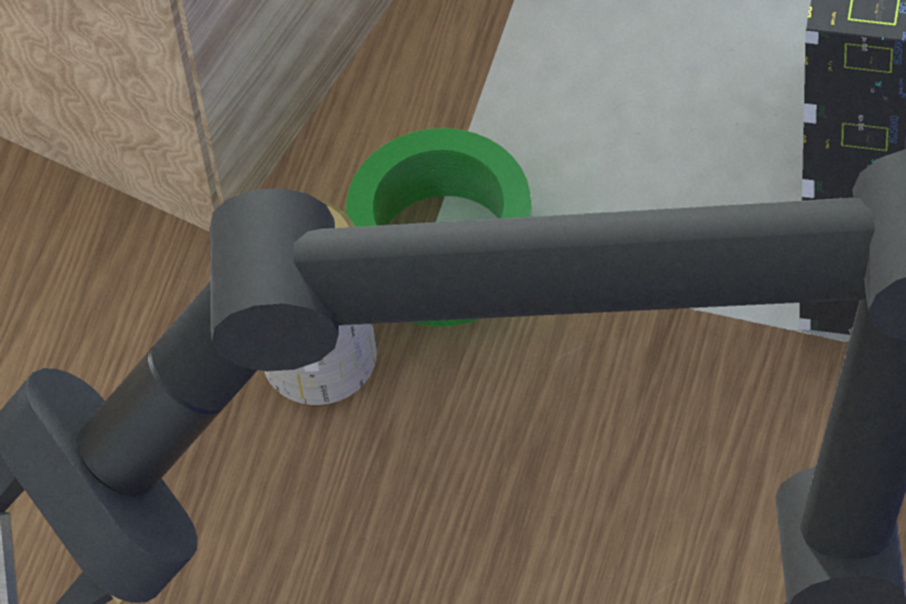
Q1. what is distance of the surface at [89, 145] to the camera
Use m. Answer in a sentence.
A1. It's about 2.23 m away.

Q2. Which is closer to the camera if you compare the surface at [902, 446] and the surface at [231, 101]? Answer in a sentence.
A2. Pretty sure it's the surface at [902, 446].

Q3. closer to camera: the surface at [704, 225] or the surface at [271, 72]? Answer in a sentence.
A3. The surface at [704, 225] is nearer.

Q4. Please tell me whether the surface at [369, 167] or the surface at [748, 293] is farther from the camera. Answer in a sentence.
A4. The surface at [369, 167] is the farther one.

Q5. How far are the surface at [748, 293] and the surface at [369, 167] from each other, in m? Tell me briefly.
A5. Close to 0.52 m.

